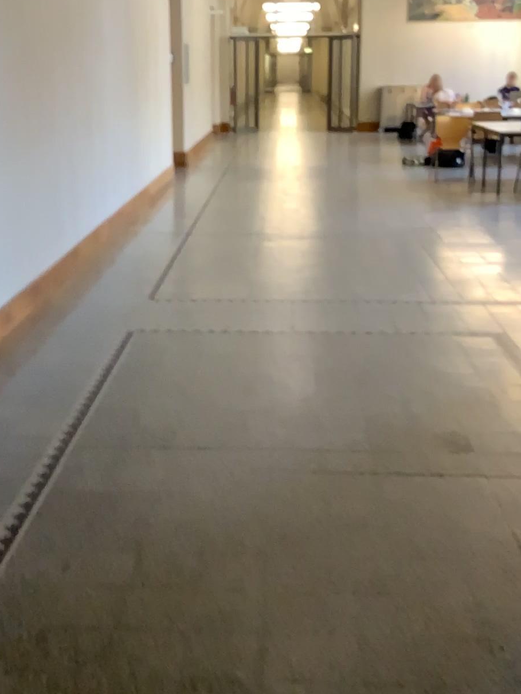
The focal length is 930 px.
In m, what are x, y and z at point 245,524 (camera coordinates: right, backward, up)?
(-0.05, -3.15, -0.59)

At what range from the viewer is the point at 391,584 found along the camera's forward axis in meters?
2.81

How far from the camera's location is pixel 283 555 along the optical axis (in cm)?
297

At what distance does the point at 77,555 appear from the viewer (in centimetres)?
295

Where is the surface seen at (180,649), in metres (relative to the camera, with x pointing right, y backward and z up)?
(-0.21, -2.50, -0.79)

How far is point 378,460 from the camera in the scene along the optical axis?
3.66m

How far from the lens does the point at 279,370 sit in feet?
15.3

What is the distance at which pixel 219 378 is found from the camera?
14.9ft

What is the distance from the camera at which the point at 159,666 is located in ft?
7.97

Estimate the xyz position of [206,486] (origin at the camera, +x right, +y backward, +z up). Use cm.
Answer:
(-20, -343, -50)

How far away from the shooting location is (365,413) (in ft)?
13.6

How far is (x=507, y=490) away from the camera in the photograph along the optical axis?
341 cm

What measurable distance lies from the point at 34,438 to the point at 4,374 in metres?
0.88
